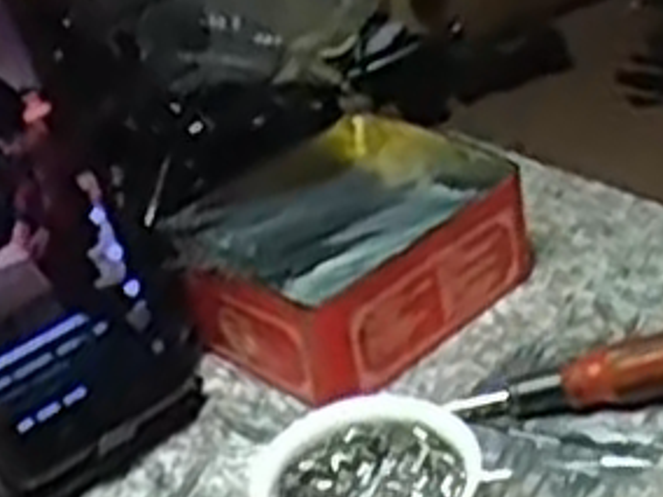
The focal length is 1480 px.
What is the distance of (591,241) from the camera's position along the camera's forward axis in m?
0.626

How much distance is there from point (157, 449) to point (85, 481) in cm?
2.8

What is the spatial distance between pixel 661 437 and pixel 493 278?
10.5 centimetres

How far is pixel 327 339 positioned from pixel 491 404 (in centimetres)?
6.4

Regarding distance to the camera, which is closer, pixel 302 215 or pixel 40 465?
pixel 40 465

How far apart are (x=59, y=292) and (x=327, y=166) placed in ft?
0.547

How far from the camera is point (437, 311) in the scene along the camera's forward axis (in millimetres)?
568

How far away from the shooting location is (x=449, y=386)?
0.558m

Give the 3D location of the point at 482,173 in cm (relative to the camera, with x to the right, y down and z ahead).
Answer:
(6.3, -3.1, 61.3)

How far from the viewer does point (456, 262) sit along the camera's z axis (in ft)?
1.878

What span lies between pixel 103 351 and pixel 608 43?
383mm

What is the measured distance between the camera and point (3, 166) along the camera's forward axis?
520 millimetres

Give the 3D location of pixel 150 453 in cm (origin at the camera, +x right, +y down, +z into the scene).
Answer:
(-6.6, 7.5, 55.2)

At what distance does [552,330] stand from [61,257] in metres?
0.188

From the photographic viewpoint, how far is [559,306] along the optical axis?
587mm

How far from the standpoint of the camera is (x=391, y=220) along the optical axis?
1.993 feet

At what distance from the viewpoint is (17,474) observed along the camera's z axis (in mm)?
521

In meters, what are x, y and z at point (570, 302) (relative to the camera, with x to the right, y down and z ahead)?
(0.096, 0.022, 0.590)

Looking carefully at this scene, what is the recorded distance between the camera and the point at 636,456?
50.4 cm

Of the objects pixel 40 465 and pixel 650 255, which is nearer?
pixel 40 465
